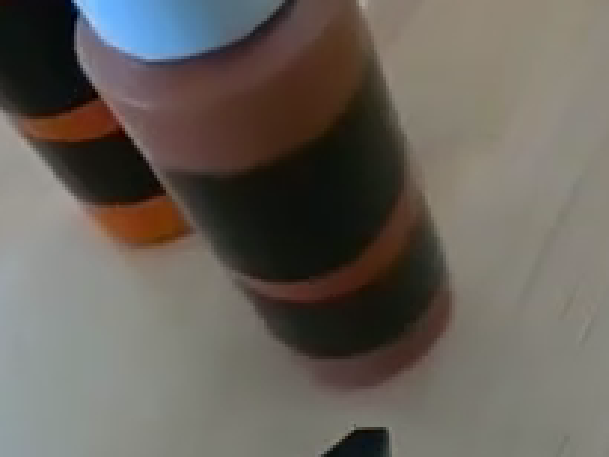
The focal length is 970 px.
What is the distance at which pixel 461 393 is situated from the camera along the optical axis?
16.0 cm

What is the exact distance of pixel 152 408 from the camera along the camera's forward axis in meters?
0.176

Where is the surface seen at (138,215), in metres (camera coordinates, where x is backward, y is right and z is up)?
(-0.190, -0.030, 0.002)

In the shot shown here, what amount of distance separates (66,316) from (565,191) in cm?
9.9

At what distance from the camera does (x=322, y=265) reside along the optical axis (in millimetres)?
136

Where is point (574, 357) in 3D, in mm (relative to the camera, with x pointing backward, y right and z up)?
(-157, 46, -22)

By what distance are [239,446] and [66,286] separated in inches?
2.11

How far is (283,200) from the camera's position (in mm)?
124

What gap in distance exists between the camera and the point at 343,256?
136 mm

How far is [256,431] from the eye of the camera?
0.549 feet

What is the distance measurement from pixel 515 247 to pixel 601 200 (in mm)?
19

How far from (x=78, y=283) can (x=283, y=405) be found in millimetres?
53

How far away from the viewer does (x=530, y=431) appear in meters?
0.152

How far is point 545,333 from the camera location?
0.162 m

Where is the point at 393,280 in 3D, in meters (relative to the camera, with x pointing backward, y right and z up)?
(-0.146, 0.014, -0.008)

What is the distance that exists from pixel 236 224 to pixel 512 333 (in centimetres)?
5.9

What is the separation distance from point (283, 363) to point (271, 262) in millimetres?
43

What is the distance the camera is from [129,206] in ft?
0.619
